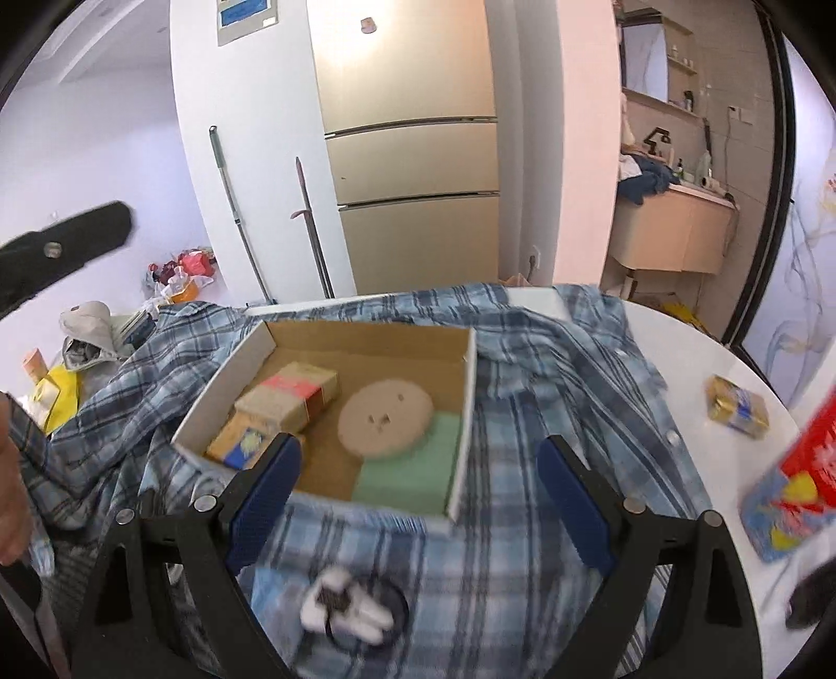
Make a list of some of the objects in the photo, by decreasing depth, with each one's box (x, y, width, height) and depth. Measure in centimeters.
beige refrigerator: [308, 0, 192, 294], 70.4 cm
open cardboard box: [172, 321, 305, 213], 32.7 cm
round beige sponge: [338, 379, 96, 80], 25.0 cm
green square sponge: [352, 412, 109, 104], 22.1 cm
blue plaid shirt: [12, 285, 697, 394], 15.6 cm

